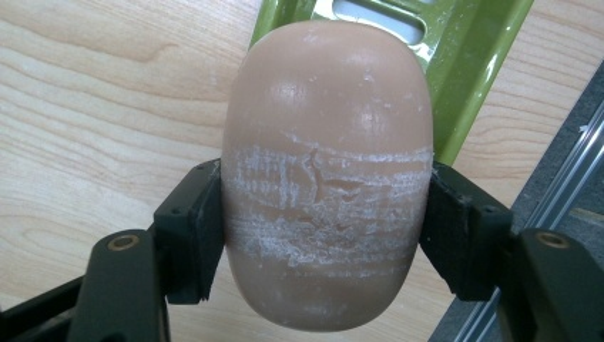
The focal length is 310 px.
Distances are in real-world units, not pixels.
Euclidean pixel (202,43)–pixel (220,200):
9.7 cm.
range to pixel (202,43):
14.8 cm.
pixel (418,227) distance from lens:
8.3 cm.
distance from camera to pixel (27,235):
17.9 cm.
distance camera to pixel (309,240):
7.6 cm.
